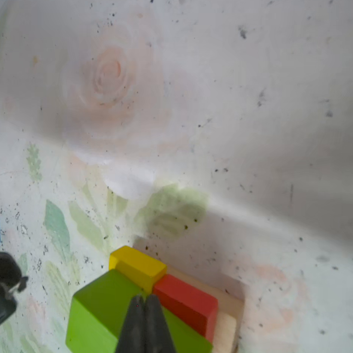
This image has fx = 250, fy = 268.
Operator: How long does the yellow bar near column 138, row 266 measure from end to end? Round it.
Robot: 0.03 m.
